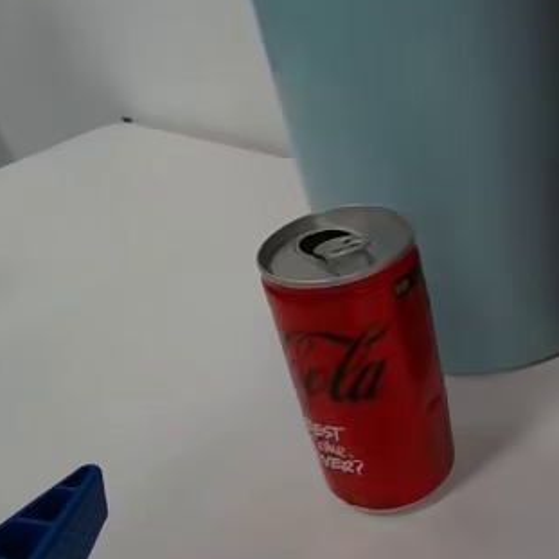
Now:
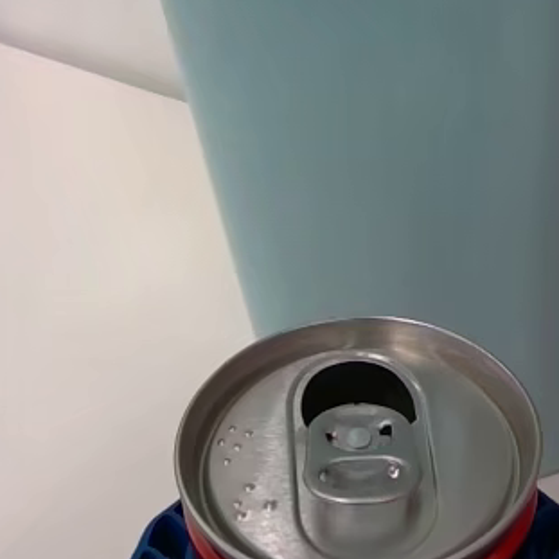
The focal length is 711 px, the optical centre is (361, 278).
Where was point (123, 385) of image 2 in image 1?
[244, 334]
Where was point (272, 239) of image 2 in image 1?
[336, 211]
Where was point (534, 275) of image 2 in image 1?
[485, 220]
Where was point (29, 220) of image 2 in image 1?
[175, 242]
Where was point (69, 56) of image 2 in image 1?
[196, 132]
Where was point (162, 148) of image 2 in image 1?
[268, 192]
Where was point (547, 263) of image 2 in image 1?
[491, 211]
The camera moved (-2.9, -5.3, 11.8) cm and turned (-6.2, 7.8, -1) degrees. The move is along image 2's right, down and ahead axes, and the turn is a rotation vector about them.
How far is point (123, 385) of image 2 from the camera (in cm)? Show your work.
In image 1: (244, 334)
Lens distortion: small
Corrected for the turn = (244, 334) rotated by (6.2, -7.8, 1) degrees = (142, 254)
Disparity in y = 254 - 385 = -131 px
Pixels from centre = 254 - 278 = -24 px
Depth = (focal length × move down - pixels from centre × move ahead) / disparity = (711 × (-5.3) - (-24) × 11.8) / (-131) = (-3768.3 - (-283.2)) / (-131) = -3485.1 / (-131) = 26.6 cm
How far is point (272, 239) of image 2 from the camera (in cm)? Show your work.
In image 1: (336, 211)
Lens distortion: small
Corrected for the turn = (336, 211) rotated by (6.2, -7.8, 1) degrees = (239, 129)
Disparity in y = 129 - 239 = -110 px
Pixels from centre = 129 - 278 = -149 px
Depth = (focal length × move down - pixels from centre × move ahead) / disparity = (711 × (-5.3) - (-149) × 11.8) / (-110) = (-3768.3 - (-1758.2)) / (-110) = -2010.1 / (-110) = 18.3 cm
